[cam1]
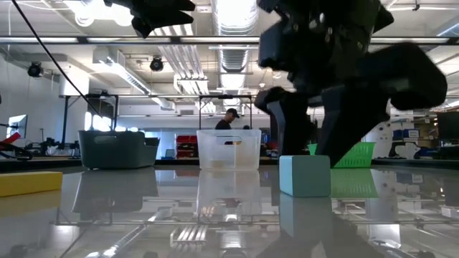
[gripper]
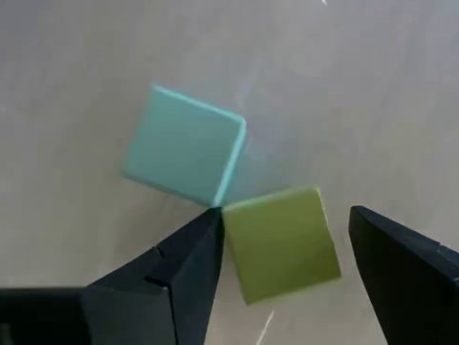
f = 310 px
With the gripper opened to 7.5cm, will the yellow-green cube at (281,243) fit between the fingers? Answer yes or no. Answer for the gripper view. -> Yes
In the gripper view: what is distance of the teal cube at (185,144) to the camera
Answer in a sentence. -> The distance from the camera to the teal cube at (185,144) comes out to 9.7cm.
